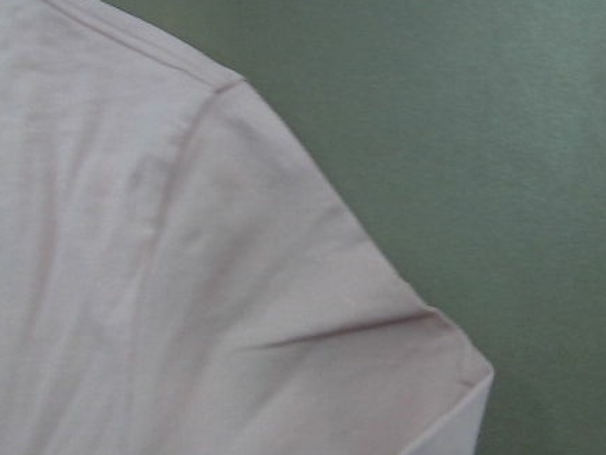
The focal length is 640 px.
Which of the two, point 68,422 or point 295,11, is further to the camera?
point 295,11

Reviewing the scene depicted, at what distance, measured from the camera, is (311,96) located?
0.768 feet

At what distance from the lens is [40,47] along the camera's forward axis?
0.255 meters

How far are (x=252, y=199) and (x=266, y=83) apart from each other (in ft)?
0.147

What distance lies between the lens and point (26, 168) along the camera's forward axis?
0.245m

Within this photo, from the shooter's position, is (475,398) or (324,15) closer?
(475,398)

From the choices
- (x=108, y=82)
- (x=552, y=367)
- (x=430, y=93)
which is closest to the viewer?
(x=552, y=367)

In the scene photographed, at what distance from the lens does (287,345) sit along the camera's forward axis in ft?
0.713

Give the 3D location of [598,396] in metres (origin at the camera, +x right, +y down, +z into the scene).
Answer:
(0.093, 0.053, 0.200)

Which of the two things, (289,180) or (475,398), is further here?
(289,180)

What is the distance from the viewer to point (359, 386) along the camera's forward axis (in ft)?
0.692

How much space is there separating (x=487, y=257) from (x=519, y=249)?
0.011 meters

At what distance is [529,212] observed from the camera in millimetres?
214

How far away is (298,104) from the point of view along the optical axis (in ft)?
0.769

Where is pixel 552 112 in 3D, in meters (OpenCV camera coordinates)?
(0.087, -0.040, 0.220)

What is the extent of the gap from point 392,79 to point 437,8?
33 millimetres

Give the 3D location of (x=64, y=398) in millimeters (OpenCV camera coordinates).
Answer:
(-81, 58, 223)

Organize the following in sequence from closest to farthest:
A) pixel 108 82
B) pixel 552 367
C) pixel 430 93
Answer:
pixel 552 367, pixel 430 93, pixel 108 82

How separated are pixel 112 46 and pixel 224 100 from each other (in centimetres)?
5.2

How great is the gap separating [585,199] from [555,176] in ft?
0.041

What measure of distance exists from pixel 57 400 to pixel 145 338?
36 millimetres

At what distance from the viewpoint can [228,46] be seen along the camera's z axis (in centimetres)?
24.3

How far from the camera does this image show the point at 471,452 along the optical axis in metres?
0.200
